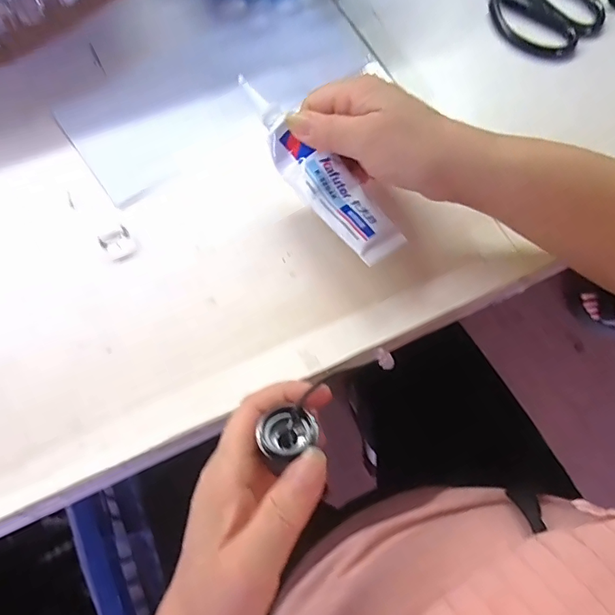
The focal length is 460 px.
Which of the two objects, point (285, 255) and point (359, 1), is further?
point (359, 1)

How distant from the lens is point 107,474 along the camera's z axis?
0.879ft

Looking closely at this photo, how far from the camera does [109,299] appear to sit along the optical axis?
0.311 meters

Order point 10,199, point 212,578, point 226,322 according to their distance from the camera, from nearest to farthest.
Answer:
point 212,578 → point 226,322 → point 10,199

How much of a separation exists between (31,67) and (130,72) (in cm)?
7.6

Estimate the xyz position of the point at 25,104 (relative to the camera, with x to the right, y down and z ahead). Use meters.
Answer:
(-0.226, -0.163, 0.370)

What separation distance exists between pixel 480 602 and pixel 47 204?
369mm

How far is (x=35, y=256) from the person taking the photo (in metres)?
0.322

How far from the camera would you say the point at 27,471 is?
0.266m

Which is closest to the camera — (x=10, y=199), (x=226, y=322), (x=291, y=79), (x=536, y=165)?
(x=536, y=165)

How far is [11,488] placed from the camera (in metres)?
0.263

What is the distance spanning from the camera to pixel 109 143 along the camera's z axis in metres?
0.360

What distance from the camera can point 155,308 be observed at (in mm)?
308

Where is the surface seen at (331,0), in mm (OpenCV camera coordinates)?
(22, -279, 420)

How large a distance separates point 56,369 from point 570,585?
30.4cm

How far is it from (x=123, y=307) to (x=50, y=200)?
10.7 centimetres

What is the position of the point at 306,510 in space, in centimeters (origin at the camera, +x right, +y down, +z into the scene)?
(0.0, 8.8, 20.0)

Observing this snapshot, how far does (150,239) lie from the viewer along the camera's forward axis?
0.325m

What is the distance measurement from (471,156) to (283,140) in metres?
0.118

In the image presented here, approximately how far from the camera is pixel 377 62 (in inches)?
15.18

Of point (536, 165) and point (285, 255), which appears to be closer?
point (536, 165)

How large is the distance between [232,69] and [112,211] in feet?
0.551

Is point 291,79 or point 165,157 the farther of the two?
point 291,79
